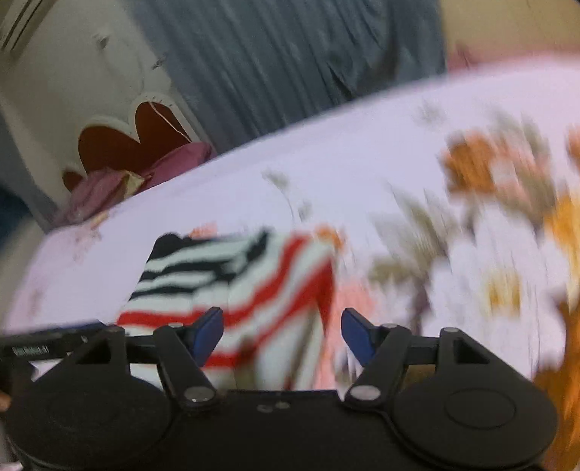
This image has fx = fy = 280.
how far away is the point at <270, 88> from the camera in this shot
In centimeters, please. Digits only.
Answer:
129.0
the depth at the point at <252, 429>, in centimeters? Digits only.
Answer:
4.5
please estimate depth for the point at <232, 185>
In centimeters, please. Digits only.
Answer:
41.1
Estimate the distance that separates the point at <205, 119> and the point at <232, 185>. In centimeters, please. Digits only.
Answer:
122.9
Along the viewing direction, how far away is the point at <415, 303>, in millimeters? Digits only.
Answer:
183
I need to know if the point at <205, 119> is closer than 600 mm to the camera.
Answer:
No
